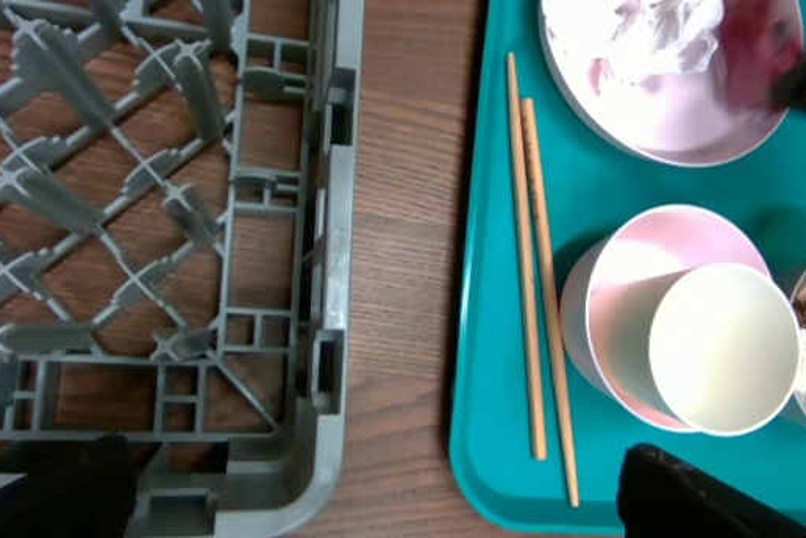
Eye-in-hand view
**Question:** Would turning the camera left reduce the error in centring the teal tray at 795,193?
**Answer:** No.

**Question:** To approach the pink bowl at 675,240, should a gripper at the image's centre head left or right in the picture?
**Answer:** Right.

